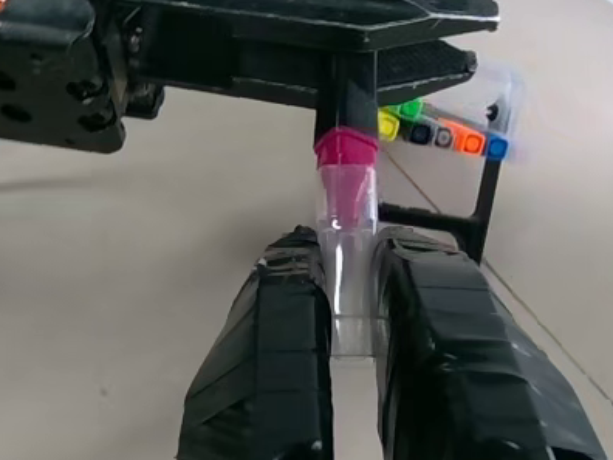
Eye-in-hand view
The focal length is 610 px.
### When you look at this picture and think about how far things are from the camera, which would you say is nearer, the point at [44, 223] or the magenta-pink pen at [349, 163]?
The magenta-pink pen at [349, 163]

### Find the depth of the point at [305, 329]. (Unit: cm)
6.9 centimeters

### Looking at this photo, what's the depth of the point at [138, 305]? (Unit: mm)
253 millimeters

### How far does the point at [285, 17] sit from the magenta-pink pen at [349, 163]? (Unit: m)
0.029 meters

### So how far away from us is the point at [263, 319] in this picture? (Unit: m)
0.070 meters

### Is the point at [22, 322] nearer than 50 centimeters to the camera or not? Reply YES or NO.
YES

